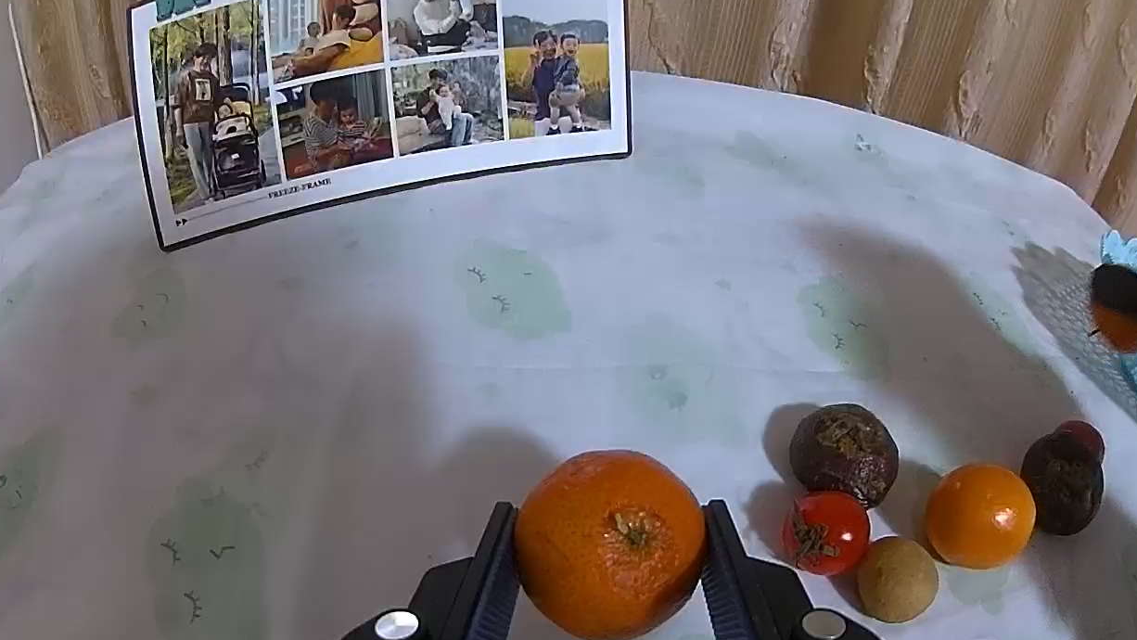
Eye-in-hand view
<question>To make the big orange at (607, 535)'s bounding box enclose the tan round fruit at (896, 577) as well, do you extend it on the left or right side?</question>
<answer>right</answer>
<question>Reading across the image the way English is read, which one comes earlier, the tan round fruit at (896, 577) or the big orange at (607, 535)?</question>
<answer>the big orange</answer>
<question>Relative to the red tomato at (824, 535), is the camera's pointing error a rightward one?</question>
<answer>no</answer>
